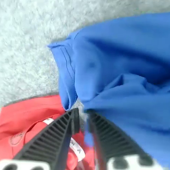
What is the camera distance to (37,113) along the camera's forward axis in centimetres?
22.5

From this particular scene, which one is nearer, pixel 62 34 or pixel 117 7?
pixel 117 7

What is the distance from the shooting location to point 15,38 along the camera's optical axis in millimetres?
236

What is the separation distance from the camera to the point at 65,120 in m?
0.115

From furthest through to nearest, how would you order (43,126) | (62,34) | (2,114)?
(2,114) → (62,34) → (43,126)

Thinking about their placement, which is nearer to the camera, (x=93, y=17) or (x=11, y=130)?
(x=93, y=17)

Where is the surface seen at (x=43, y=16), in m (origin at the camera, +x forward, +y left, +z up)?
(0.221, 0.057, 0.094)

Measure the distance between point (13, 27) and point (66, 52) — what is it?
101 millimetres

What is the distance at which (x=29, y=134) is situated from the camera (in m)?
0.196

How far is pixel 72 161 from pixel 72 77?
0.095 metres

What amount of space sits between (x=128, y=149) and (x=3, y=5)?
0.259 meters

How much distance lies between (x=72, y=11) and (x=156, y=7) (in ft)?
0.334

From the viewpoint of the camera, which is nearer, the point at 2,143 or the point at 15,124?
the point at 2,143

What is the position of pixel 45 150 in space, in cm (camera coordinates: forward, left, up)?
(8.6, 2.1, -3.5)

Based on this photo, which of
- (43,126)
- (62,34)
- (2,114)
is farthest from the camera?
(2,114)

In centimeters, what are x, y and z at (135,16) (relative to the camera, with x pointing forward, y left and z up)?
(16.6, -5.2, 7.1)

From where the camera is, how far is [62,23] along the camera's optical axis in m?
0.215

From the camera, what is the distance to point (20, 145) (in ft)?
0.625

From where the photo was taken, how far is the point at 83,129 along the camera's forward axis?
8.13 inches

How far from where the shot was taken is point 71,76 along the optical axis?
189 mm

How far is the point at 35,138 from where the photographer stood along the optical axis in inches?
3.70

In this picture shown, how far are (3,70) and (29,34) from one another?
0.226 ft

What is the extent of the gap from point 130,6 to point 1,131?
0.778ft
